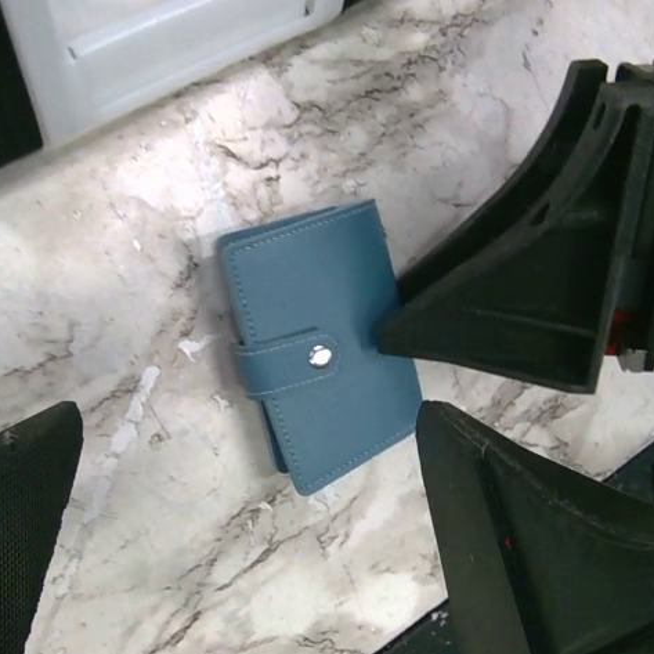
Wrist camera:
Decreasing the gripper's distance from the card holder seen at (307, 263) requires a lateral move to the right.
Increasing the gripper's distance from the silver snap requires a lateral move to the left.
